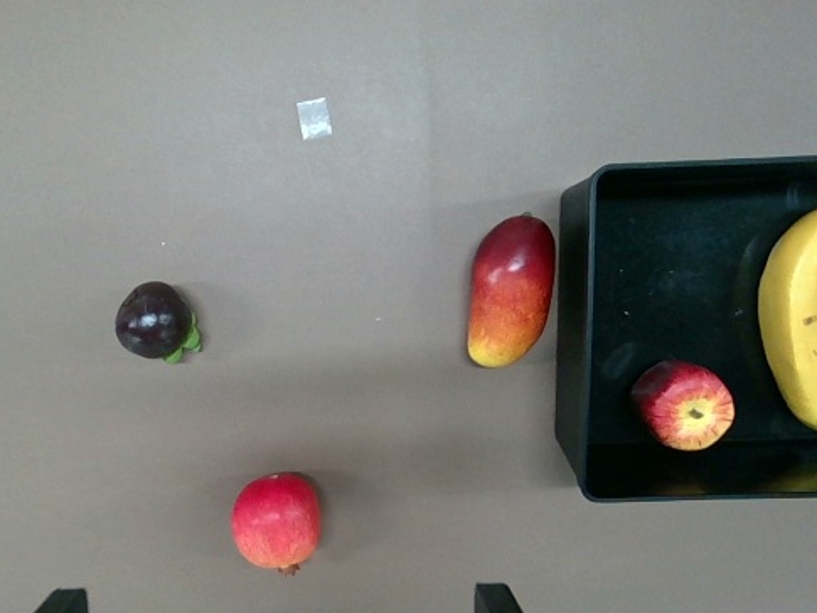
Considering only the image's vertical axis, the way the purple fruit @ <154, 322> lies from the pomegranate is up.
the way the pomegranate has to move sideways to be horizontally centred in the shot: right.
